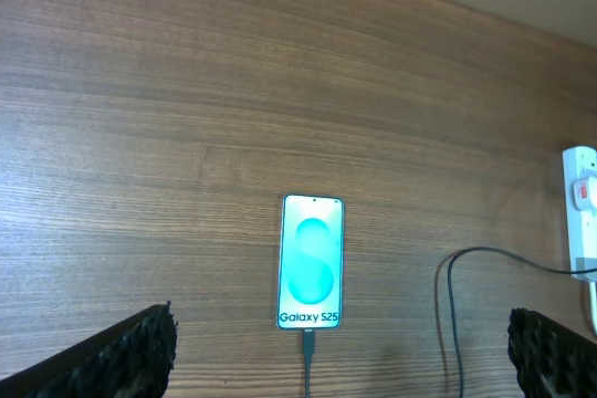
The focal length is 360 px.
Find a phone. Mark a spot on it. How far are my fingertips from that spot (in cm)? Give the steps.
Where the fingertips would meet: at (345, 326), depth ≈ 9.5 cm
Phone: at (310, 283), depth ≈ 39.4 cm
Ahead = object depth − fingertip depth = 39.4 − 9.5 = 29.9 cm
Right of the fingertips ≈ -4.2 cm
Down from the fingertips ≈ 5.8 cm
Straight-line distance = √(ahead² + right² + down²) = √(29.9² + (-4.2)² + 5.8²) = 30.7 cm
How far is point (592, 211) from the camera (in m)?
0.537
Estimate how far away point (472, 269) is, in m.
0.477
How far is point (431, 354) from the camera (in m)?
0.435
